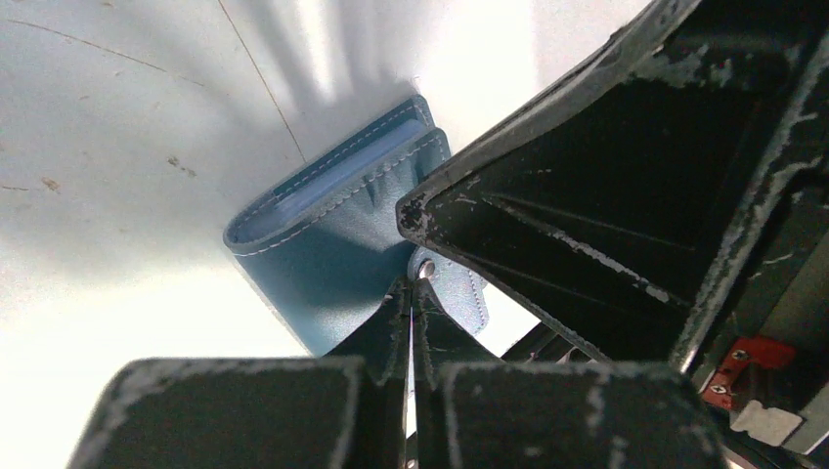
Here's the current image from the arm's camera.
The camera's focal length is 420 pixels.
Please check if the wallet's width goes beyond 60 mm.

No

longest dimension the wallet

71 mm

